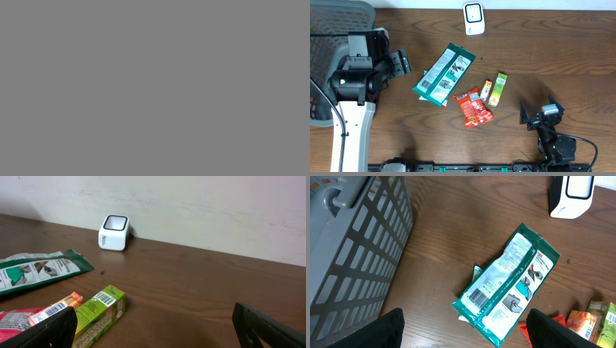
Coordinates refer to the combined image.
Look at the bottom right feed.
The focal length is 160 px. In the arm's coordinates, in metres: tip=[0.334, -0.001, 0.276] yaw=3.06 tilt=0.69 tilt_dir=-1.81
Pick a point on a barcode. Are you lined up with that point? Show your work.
Barcode: at (477, 295)
Where the gripper would land, going straight down: (448, 303)
Error right in the image ≈ 0.061 m
Error up in the image ≈ 0.019 m
Image right, in the arm's axes = (cos(yaw), sin(yaw)) = (cos(3.06), sin(3.06)) = (-0.997, 0.082)
Image up, in the arm's axes = (-sin(yaw), cos(yaw)) = (-0.082, -0.997)
Move = error right * image right + error up * image up = 0.061 * (-0.997, 0.082) + 0.019 * (-0.082, -0.997) = (-0.062, -0.014) m
New position = tip + move = (0.334, -0.001) + (-0.062, -0.014) = (0.272, -0.015) m
Distance to move = sqrt((-0.062)^2 + (-0.014)^2) = 0.064 m
Lined up (within 0.02 m)? 0.064 >= 0.02, so no
